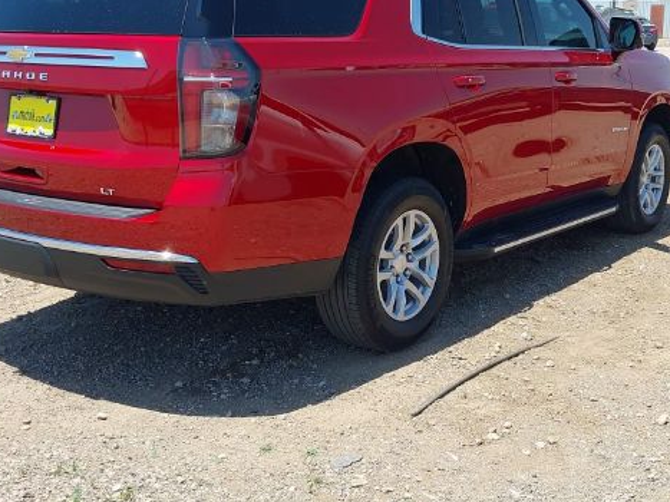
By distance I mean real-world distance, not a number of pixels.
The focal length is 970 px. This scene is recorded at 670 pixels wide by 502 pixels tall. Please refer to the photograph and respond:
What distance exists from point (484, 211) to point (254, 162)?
1798 mm

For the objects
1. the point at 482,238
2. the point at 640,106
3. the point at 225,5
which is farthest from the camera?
the point at 640,106

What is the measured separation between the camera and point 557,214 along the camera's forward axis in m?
5.84

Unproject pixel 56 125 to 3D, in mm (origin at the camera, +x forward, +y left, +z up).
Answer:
(4007, 1126, 513)

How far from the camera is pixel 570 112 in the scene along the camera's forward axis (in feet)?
18.8

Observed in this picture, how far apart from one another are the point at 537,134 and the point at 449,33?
0.96 m

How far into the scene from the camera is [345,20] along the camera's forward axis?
13.9 feet

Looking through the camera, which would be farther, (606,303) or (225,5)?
(606,303)

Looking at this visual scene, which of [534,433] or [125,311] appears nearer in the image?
[534,433]

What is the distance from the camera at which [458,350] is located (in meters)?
4.77

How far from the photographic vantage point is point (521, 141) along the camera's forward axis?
5322 mm

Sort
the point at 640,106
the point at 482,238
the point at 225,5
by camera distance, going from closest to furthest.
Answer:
the point at 225,5 → the point at 482,238 → the point at 640,106

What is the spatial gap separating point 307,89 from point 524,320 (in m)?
1.98

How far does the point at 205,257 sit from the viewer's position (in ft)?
12.5

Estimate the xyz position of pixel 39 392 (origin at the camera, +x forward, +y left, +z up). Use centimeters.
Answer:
(437, 128, -61)

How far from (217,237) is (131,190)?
0.39 meters

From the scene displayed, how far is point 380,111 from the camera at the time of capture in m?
4.29

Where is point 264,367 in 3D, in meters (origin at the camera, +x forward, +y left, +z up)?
(4.57, 0.32, -0.54)

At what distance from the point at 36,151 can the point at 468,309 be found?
2464 millimetres

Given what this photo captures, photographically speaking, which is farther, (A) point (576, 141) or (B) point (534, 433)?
(A) point (576, 141)

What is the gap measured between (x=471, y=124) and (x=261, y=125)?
57.5 inches

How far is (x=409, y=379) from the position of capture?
4435 millimetres

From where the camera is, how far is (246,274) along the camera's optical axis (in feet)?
13.0
